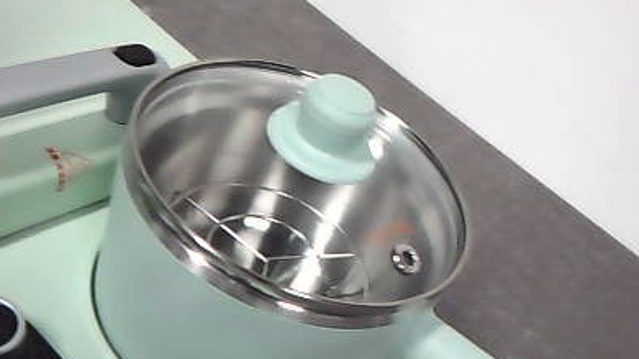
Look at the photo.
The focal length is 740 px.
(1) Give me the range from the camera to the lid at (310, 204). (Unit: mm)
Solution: 358
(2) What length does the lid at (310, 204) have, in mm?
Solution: 156
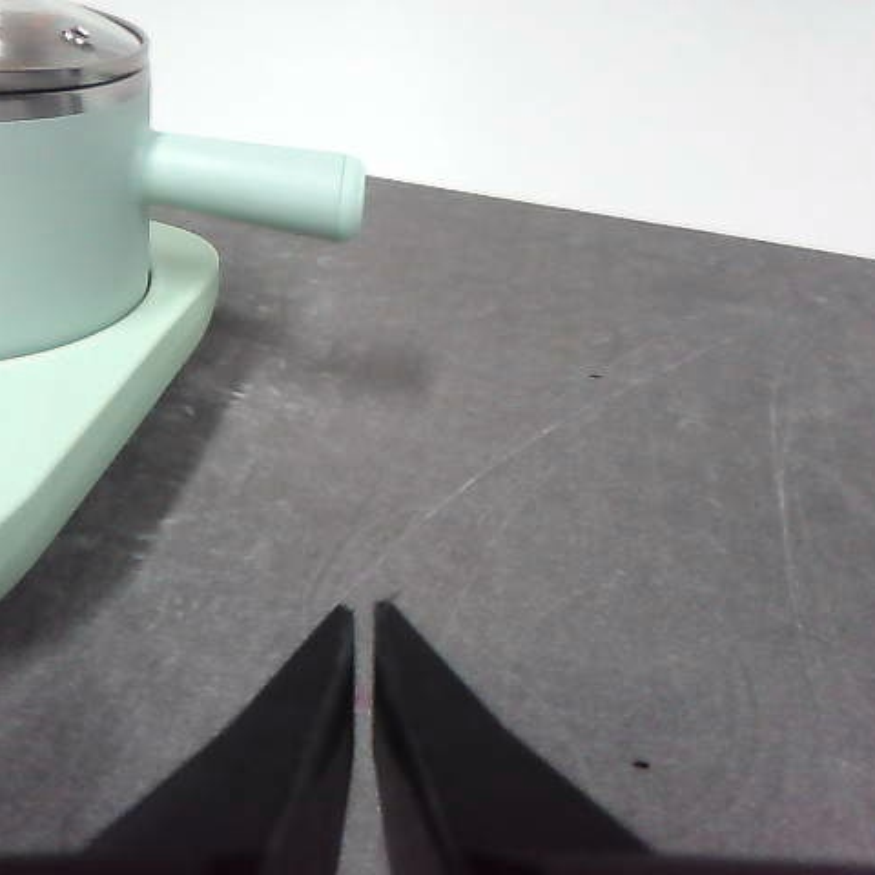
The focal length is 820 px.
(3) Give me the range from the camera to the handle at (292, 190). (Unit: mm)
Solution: 300
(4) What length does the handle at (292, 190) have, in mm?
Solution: 81
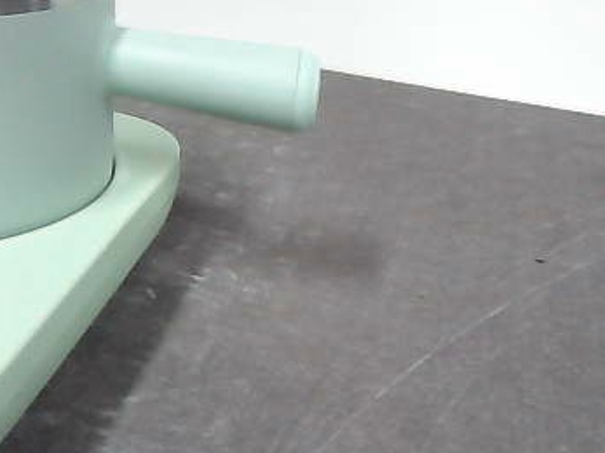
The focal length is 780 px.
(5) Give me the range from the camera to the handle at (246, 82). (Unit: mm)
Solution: 300
